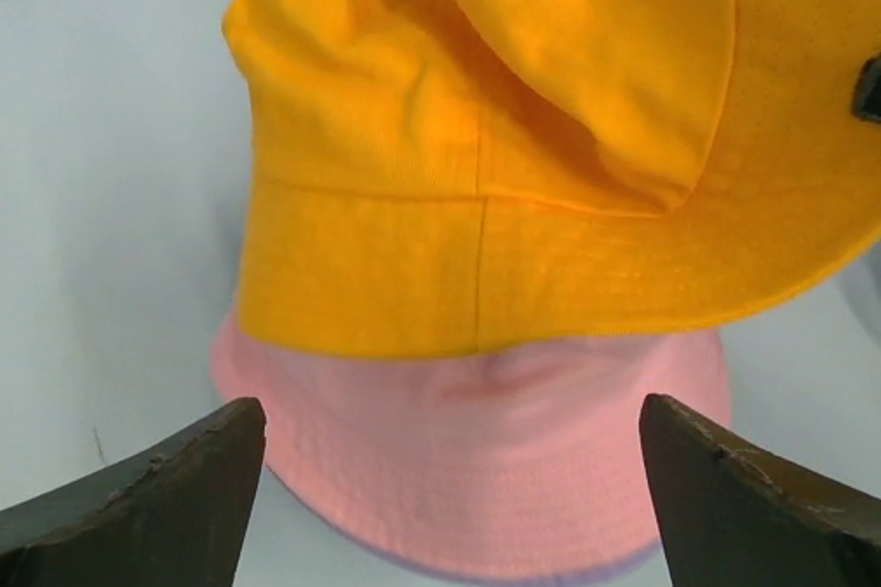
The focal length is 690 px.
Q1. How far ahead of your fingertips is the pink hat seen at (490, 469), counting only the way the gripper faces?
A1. 0.040 meters

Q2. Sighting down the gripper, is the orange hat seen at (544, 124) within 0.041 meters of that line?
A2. yes

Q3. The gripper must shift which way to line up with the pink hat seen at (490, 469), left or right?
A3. right

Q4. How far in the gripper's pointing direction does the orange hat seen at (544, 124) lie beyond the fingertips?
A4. 0.089 meters

